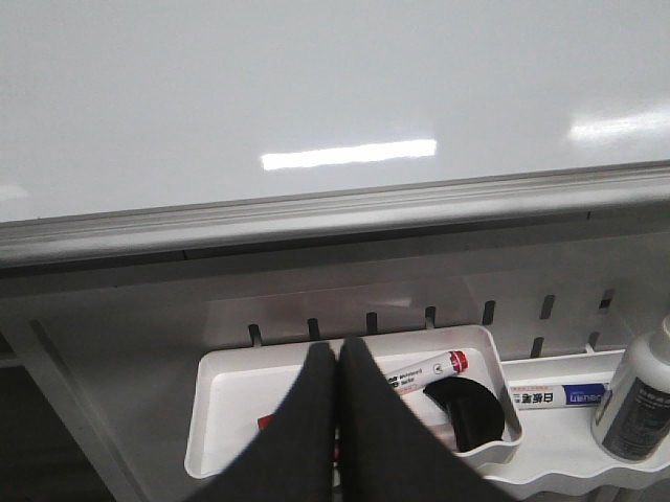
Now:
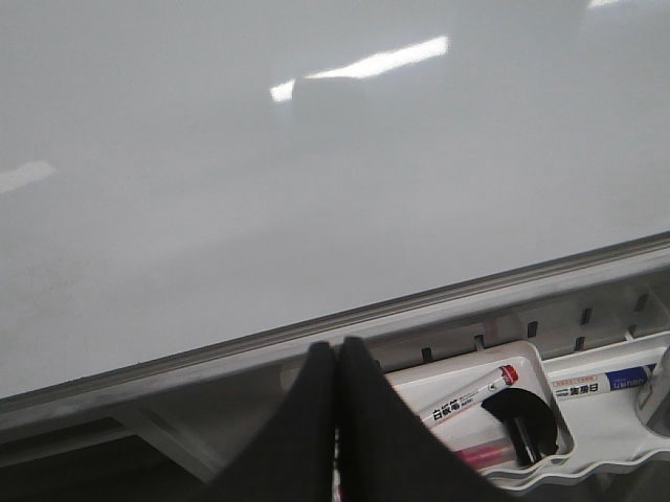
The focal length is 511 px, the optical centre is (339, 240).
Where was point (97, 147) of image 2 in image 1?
out of view
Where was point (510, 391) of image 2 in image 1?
[457, 379]
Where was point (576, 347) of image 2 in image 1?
[533, 353]
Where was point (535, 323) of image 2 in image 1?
[492, 303]
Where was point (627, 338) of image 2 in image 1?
[588, 350]
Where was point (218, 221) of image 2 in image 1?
[166, 60]
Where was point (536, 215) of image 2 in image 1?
[509, 118]
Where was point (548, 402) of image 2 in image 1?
[497, 395]
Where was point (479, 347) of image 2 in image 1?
[430, 326]
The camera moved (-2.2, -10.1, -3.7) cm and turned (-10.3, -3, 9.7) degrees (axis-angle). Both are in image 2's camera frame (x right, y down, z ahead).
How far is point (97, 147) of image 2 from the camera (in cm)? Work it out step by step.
Same point in image 1: out of view, so can't triangulate
Estimated depth: about 25.3 cm
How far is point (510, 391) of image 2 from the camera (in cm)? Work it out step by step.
Same point in image 1: (457, 379)
Lens distortion: small
Corrected for the turn = (457, 379) rotated by (10.3, 3, -9.7) degrees = (496, 262)
Shift in y = 262 - 391 = -129 px
Pixels from centre = 262 - 240 = 22 px
Depth = (focal length * move down - pixels from centre * move ahead) / shift = (511 * (-10.1) - 22 * (-3.7)) / (-129) = (-5161.1 - (-81.4)) / (-129) = -5079.7 / (-129) = 39.4 cm
